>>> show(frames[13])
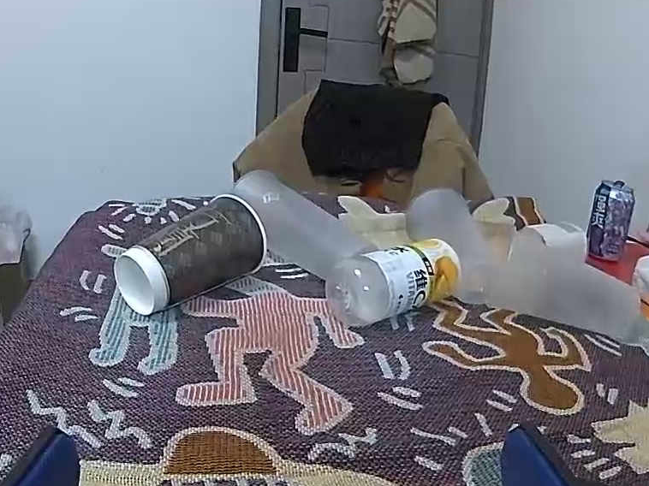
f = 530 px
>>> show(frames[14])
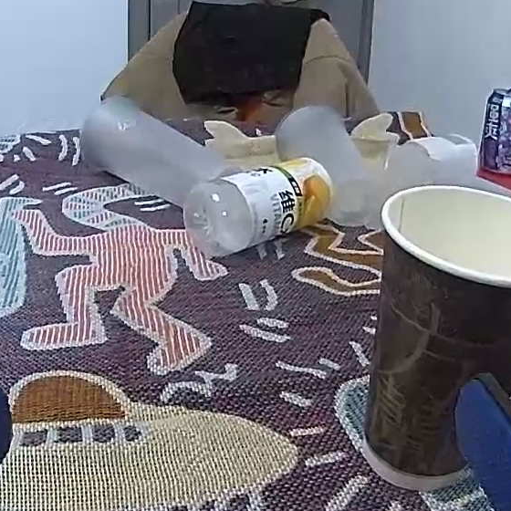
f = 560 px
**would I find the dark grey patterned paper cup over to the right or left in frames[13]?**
left

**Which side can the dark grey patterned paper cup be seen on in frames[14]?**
right

